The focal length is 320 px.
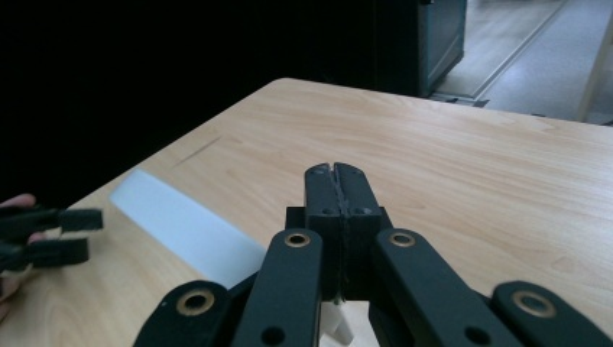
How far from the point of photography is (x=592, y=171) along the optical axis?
27.1 cm

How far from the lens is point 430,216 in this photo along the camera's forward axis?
0.909ft

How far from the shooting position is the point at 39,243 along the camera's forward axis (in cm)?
29.3

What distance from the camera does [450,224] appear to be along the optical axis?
0.870 ft

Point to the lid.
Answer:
[190,230]

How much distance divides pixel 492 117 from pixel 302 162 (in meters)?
0.23

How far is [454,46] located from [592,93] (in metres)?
0.76

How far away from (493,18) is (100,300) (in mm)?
2712

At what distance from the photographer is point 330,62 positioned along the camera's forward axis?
4.193 ft

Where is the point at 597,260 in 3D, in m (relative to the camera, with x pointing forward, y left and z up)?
(0.213, -0.199, -0.060)

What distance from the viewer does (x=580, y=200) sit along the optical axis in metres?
0.25

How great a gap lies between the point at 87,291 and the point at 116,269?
0.03 metres

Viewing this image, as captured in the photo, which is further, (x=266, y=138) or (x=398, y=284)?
(x=266, y=138)

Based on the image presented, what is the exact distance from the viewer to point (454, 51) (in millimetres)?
1701

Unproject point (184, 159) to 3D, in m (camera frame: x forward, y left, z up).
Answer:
(0.475, 0.184, 0.020)

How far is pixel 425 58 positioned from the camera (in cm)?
140.1

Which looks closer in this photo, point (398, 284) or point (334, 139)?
point (398, 284)

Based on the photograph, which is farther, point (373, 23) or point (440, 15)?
point (440, 15)
